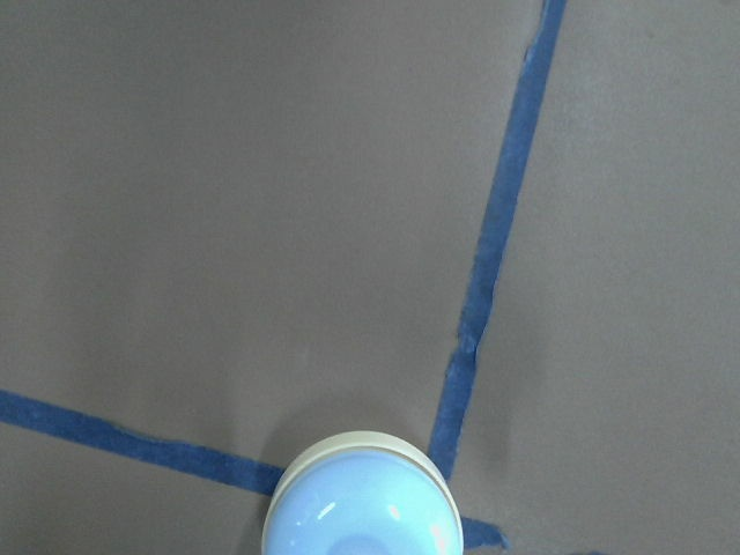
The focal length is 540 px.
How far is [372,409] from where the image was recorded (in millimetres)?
181

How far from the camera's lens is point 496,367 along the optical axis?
18.2 cm

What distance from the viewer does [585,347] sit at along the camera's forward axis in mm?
183

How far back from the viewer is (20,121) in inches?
7.11

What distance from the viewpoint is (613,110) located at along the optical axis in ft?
0.616

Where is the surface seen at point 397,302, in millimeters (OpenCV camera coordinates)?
(9, 7, 181)

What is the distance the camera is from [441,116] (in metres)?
0.184

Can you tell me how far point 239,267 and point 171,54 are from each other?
7.7 centimetres

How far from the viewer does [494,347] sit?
18.3 centimetres

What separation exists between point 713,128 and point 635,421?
0.106 m

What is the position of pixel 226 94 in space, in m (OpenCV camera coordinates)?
(-0.049, -0.063, 0.182)

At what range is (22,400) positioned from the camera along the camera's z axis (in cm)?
17.7

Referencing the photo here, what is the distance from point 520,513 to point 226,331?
0.382 feet

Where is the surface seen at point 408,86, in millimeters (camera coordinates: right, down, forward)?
(13, -66, 184)

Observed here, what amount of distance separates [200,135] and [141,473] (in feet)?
0.376

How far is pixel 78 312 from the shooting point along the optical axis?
17.9cm

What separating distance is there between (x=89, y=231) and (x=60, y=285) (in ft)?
0.066

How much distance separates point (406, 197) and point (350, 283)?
0.035 m
